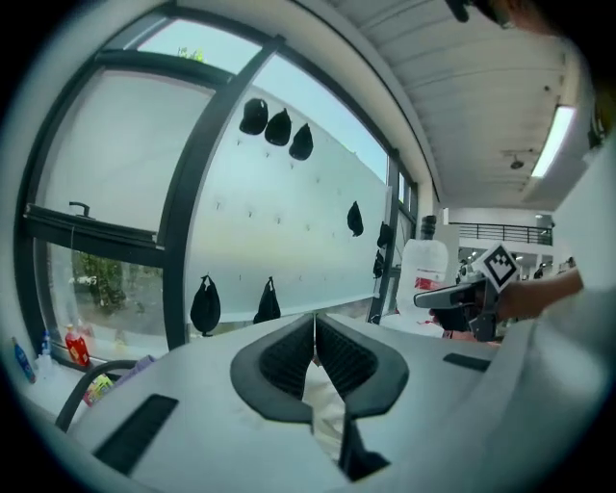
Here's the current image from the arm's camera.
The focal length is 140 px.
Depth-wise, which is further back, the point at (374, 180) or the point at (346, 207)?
the point at (374, 180)
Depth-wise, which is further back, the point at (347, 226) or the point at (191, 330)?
the point at (347, 226)
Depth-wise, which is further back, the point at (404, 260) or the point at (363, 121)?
the point at (363, 121)
